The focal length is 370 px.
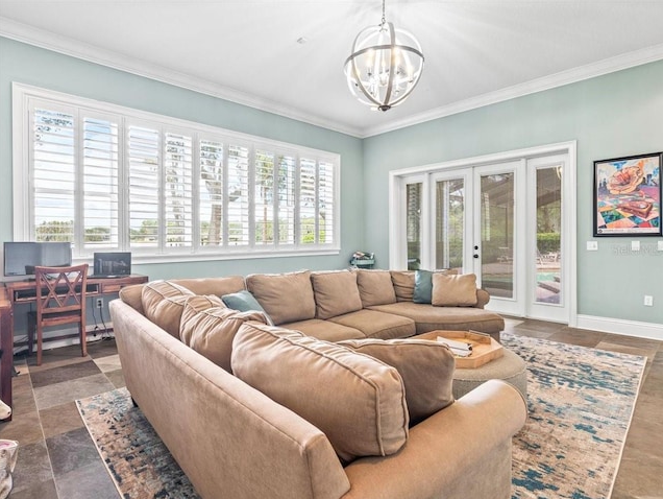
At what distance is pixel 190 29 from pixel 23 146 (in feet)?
6.63

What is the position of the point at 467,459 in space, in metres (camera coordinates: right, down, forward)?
(0.35, 0.54, 0.93)

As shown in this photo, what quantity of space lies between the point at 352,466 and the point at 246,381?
0.41 metres

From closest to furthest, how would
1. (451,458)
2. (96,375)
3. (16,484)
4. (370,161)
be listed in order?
1. (451,458)
2. (16,484)
3. (96,375)
4. (370,161)

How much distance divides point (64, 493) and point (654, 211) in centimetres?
555

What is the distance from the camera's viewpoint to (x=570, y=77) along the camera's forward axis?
15.0 feet

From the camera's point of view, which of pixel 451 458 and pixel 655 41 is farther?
pixel 655 41

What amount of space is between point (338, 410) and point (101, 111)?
4.57 meters

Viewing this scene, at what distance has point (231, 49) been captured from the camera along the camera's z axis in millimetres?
4023

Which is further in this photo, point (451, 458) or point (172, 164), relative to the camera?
point (172, 164)

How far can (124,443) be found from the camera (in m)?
2.03

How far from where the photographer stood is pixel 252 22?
352 cm

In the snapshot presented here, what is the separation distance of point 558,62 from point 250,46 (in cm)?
357

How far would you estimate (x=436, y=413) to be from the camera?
3.44ft

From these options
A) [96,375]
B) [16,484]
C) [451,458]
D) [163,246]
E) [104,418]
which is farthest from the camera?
[163,246]

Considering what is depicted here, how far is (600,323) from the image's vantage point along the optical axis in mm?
4434

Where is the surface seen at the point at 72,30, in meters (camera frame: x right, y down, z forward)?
(-2.59, -2.18, 3.66)

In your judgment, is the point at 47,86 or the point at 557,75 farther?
the point at 557,75

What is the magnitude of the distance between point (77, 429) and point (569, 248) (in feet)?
17.4

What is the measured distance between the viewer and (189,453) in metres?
1.33

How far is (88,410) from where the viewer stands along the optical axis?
2.42m

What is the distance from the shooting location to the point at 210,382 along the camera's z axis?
105 centimetres

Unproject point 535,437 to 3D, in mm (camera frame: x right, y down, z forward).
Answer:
(1147, 1060, 2064)
